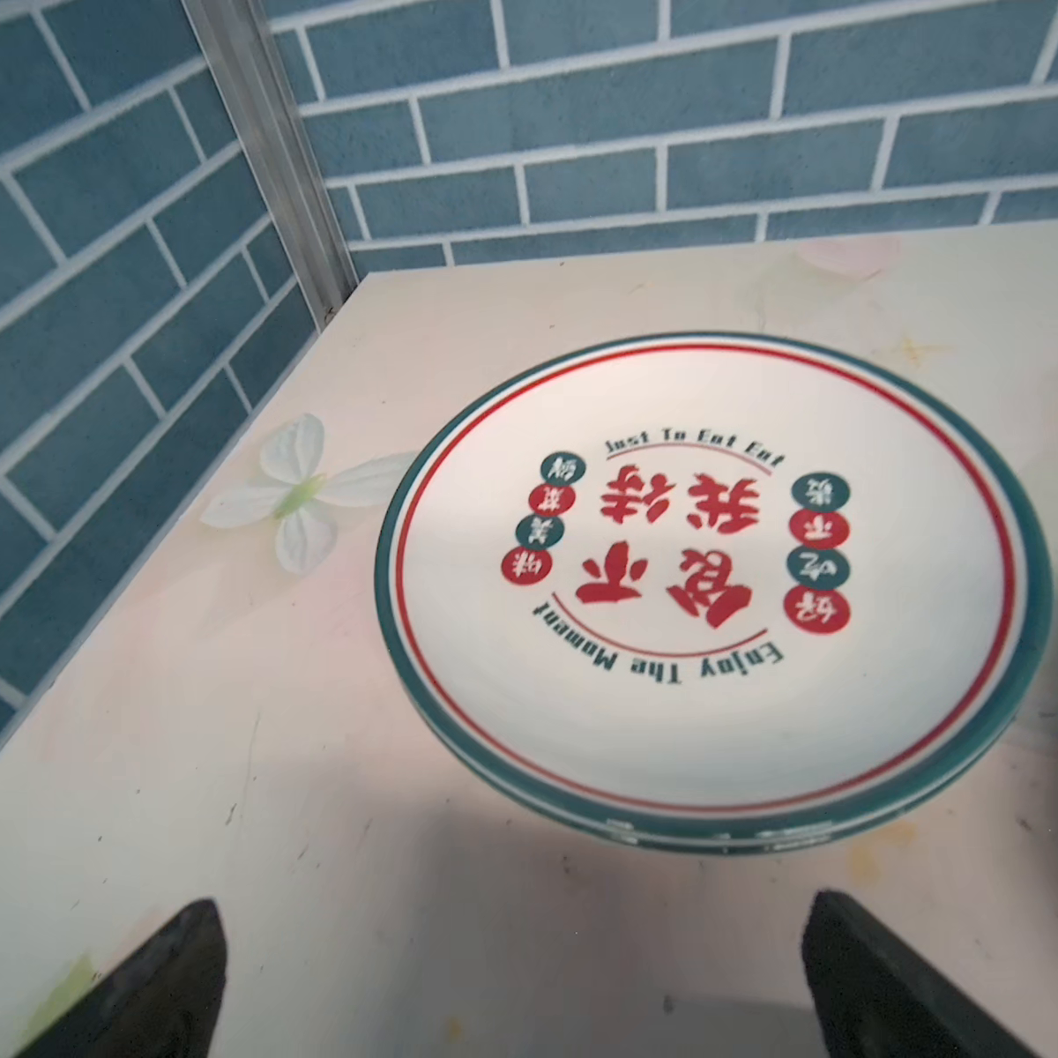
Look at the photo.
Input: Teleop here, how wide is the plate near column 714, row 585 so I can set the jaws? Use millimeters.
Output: 190 millimetres
